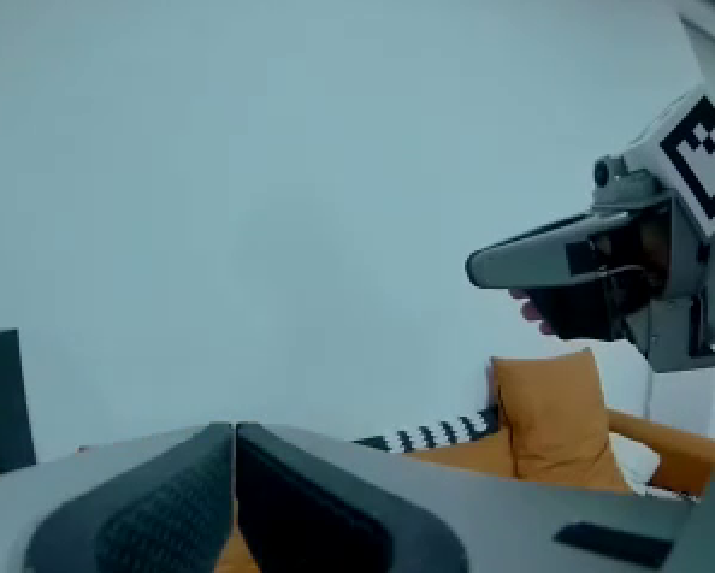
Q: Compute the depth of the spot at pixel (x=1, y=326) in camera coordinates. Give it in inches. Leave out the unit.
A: 25.1
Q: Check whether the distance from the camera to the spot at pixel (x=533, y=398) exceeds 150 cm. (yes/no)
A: no
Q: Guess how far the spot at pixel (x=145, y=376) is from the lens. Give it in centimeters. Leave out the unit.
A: 78.5
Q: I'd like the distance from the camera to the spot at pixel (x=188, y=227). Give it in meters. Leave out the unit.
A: 0.814
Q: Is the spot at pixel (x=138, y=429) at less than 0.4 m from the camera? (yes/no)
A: no
